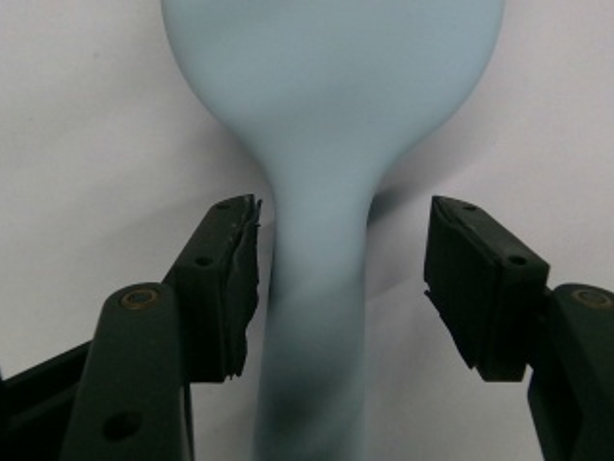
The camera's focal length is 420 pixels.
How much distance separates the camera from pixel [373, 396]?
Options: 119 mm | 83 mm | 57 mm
119 mm
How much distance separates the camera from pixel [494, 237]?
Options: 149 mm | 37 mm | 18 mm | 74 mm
74 mm
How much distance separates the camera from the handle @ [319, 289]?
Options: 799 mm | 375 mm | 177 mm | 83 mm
83 mm
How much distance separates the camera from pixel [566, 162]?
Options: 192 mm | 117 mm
117 mm
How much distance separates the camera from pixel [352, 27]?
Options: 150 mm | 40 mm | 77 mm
77 mm
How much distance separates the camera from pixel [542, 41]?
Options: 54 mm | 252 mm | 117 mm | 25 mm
117 mm
